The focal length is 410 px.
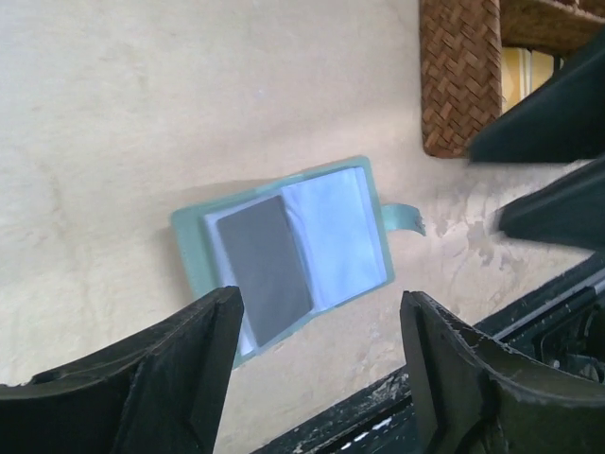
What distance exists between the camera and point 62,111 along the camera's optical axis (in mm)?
233

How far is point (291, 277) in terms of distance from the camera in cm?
27.9

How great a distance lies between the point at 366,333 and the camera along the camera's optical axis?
0.328 meters

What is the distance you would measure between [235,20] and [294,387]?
258 mm

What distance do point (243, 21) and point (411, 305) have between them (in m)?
0.227

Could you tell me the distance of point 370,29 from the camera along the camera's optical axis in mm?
314

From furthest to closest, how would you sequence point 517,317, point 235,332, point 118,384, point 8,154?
point 517,317
point 8,154
point 235,332
point 118,384

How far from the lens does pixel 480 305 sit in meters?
0.385

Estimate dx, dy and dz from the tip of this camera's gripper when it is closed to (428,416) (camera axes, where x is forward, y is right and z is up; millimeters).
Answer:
(-44, 26, -25)

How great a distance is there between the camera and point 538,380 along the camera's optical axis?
66 mm

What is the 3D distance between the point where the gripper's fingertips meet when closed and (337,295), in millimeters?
156

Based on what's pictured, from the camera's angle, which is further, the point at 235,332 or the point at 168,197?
the point at 168,197

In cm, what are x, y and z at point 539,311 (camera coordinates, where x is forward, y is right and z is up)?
(42.6, 26.2, -9.4)

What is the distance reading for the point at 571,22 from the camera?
32.5 centimetres

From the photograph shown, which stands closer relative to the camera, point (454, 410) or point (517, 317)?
point (454, 410)

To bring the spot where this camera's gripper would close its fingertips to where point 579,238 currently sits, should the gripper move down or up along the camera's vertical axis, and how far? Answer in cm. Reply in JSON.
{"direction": "up", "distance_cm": 2.0}

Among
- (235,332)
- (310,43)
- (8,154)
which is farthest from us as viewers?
(310,43)

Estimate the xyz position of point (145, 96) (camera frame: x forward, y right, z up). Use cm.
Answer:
(25.0, -9.2, 7.7)

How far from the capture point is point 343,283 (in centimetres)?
30.3

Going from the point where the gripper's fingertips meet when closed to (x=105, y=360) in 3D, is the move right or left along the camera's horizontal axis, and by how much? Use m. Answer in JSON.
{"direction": "left", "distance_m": 0.045}

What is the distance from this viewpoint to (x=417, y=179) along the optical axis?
0.342m

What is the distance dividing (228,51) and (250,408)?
241 mm

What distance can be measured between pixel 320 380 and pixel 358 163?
6.68 inches

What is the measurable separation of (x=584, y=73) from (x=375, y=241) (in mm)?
182

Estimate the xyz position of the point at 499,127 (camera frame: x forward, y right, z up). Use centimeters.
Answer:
(18.9, 9.6, 4.8)

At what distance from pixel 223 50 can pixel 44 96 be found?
0.341 ft

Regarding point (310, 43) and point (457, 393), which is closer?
point (457, 393)
